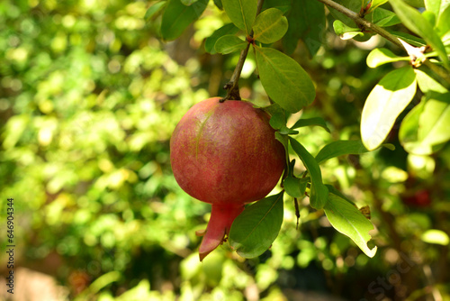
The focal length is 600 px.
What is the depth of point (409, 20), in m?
0.33
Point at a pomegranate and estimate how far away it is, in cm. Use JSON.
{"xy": [226, 160], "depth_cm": 40.7}
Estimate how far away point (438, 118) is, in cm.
32.7
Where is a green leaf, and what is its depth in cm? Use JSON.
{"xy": [386, 105], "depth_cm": 35.7}
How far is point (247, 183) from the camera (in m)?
0.41
